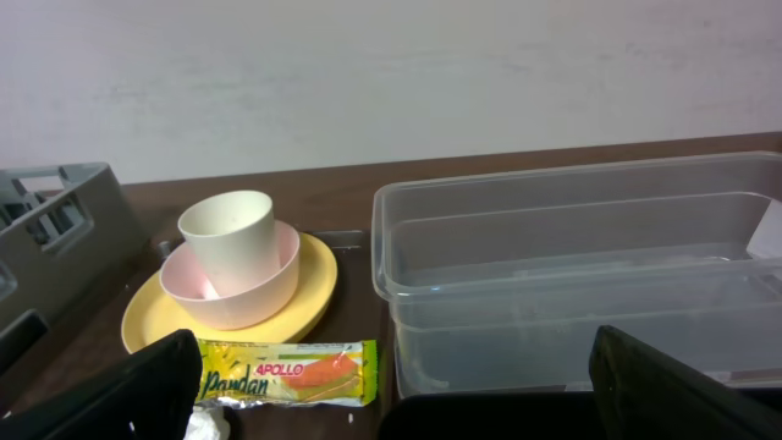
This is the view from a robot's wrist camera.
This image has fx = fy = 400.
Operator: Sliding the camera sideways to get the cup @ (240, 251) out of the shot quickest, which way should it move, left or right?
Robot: Right.
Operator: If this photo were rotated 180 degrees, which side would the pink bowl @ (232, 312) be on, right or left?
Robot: Right.
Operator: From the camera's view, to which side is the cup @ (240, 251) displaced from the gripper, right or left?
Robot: Left.
